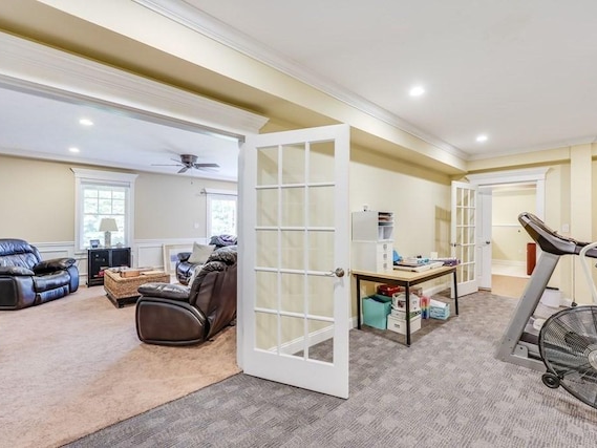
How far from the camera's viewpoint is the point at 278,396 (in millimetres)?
2185

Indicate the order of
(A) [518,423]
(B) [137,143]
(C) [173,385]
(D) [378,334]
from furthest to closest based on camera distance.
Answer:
(B) [137,143] > (D) [378,334] > (C) [173,385] > (A) [518,423]

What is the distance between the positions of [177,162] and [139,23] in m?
4.85

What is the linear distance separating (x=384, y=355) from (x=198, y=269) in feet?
6.78

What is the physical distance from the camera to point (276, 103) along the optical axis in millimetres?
2492

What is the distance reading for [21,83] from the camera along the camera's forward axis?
5.43ft

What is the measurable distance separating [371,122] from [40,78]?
2751mm

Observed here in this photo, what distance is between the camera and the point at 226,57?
6.75 feet

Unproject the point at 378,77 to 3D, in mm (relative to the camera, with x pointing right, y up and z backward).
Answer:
(709, 1297, -2591)

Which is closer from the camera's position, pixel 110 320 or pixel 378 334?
pixel 378 334

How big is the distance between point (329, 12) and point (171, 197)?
6.64 m

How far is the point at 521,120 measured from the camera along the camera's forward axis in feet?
11.7

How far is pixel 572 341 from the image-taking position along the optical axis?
212 cm

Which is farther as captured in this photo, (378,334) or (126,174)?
(126,174)

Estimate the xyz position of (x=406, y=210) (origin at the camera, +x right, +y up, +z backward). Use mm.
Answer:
(1677, 209, -4515)

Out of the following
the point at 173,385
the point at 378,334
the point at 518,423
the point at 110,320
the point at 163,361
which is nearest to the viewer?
the point at 518,423

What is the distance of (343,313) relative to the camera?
2135mm

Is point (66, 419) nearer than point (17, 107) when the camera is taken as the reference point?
Yes

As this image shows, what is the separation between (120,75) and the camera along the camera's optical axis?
6.24ft

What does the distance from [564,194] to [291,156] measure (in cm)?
484

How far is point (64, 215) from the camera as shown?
614cm

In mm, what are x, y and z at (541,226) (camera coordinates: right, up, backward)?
(2176, -20, -2569)

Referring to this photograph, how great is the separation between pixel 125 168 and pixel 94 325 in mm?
4108
